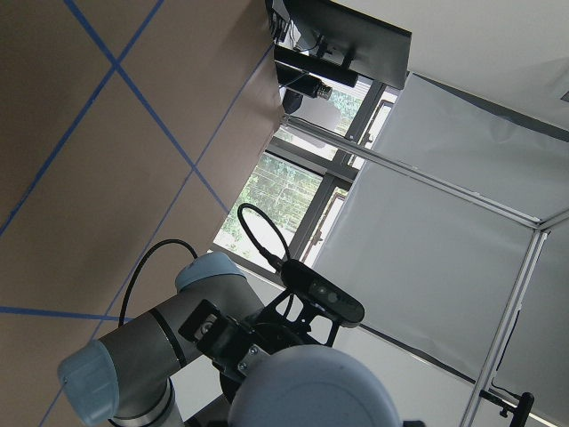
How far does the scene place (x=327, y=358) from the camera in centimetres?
18.1

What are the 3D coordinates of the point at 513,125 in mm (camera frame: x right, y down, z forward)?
(1493, -583, 2687)

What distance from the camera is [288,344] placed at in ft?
1.242

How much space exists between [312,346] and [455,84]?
2891mm

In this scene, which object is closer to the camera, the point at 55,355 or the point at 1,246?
the point at 1,246

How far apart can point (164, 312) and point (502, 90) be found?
8.922 ft

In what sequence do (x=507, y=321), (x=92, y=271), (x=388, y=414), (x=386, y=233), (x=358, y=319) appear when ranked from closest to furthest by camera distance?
(x=388, y=414) → (x=358, y=319) → (x=92, y=271) → (x=507, y=321) → (x=386, y=233)

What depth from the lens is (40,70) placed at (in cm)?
50.6

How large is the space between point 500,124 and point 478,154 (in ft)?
0.828

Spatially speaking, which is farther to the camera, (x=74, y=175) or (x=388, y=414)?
(x=74, y=175)

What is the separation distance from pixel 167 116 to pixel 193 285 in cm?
43.1

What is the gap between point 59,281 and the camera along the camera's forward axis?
719mm

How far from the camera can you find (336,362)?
183 millimetres

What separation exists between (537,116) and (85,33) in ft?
9.357

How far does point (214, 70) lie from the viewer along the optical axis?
0.884 meters

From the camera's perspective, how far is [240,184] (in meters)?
1.339

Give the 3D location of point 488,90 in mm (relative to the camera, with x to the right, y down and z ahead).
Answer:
(1295, -793, 2615)

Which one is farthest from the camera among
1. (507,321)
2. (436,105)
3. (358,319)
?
(436,105)

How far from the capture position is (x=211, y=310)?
295mm

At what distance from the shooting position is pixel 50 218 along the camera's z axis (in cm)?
63.3

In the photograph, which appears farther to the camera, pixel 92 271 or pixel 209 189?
pixel 209 189

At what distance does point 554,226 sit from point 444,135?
1642mm

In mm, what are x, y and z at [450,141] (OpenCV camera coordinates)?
(1084, -480, 2699)
